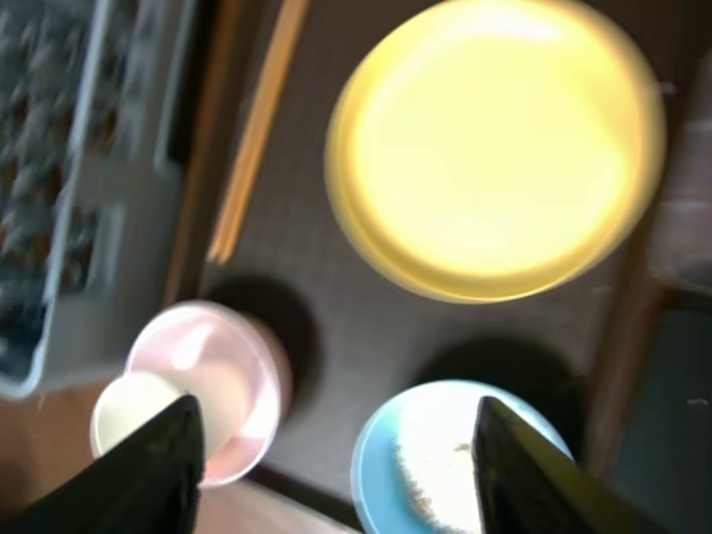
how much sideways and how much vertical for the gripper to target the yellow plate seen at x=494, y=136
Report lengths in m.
Right: 0.10 meters, then up: 0.01 meters
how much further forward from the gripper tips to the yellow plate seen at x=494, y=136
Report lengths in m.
Around 0.24 meters
